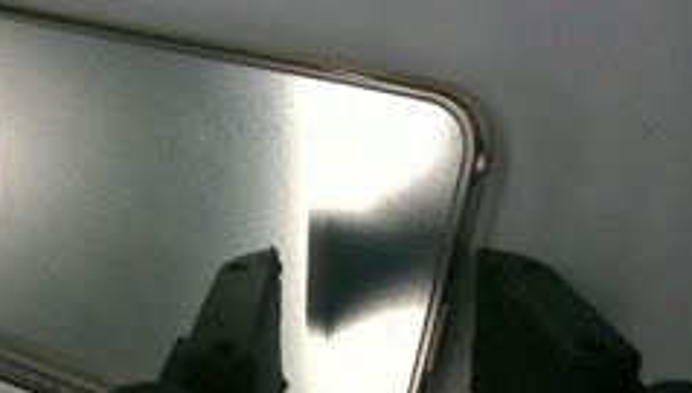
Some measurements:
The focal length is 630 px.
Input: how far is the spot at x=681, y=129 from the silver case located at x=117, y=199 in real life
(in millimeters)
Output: 106 mm.
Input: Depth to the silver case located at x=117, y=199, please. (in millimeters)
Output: 133 mm.
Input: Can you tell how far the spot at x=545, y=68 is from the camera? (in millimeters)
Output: 101 mm.
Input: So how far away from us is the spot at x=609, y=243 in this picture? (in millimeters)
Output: 102 mm.
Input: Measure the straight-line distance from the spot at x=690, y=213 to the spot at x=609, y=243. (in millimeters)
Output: 12 mm.
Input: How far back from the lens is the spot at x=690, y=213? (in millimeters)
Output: 97 mm.
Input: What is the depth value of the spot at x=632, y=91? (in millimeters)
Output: 97 mm.
